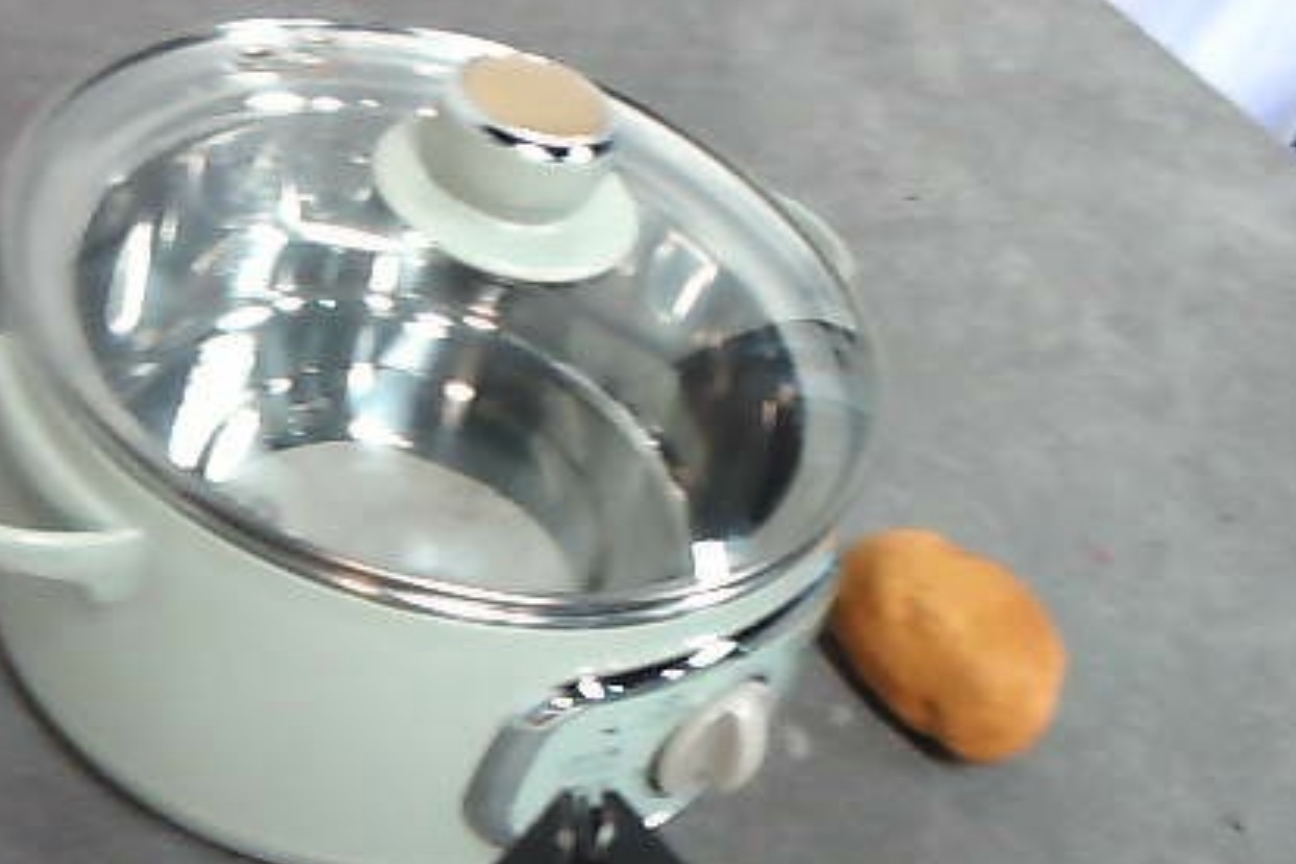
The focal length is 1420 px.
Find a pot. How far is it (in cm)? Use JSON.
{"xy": [421, 402], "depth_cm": 50.2}
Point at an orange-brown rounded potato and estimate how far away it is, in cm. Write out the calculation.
Position in the image: (934, 621)
Edges: (907, 721), (986, 561)
Size in the image = √((986 - 907)² + (721 - 561)²) = 178 px
Actual size ≈ 6.5 cm
Depth = focal length × actual size / size in the image = 1420 × 6.5 / 178 = 51.9 cm
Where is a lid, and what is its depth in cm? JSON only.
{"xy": [261, 223], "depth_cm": 43.7}
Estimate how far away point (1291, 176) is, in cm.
95.4
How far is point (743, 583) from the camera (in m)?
0.345
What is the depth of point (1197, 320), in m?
0.782
